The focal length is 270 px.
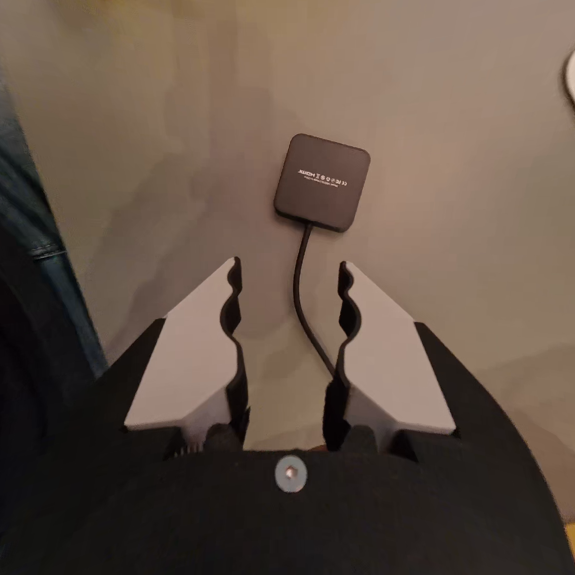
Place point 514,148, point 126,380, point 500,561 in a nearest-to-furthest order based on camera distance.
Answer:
1. point 500,561
2. point 126,380
3. point 514,148

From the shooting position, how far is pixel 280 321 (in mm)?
211

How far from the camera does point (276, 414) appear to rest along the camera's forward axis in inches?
8.27

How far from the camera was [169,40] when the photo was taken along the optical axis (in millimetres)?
219

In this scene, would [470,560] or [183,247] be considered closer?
[470,560]

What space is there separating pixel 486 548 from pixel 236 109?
26.2 cm

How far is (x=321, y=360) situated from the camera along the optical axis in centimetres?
20.9

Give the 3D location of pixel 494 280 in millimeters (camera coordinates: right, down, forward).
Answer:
(156, -5, 203)

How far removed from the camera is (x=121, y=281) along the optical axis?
218 mm

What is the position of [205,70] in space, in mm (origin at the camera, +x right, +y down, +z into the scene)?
(-66, -173, 217)

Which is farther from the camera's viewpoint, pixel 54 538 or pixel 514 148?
pixel 514 148

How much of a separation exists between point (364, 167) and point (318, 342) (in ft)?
0.439

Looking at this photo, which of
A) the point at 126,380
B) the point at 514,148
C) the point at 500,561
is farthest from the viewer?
the point at 514,148

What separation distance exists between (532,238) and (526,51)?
0.464 feet

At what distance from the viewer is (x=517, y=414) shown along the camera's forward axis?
20.1 centimetres

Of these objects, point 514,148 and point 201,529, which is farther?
point 514,148

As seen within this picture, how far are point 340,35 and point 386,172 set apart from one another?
0.114 meters

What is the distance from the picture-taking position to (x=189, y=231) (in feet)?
0.708

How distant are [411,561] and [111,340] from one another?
0.783 ft

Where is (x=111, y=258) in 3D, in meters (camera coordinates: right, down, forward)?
(-0.142, -0.023, 0.218)

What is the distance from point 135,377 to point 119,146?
223 mm

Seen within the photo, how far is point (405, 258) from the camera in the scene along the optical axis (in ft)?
0.680

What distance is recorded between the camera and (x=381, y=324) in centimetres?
9.1
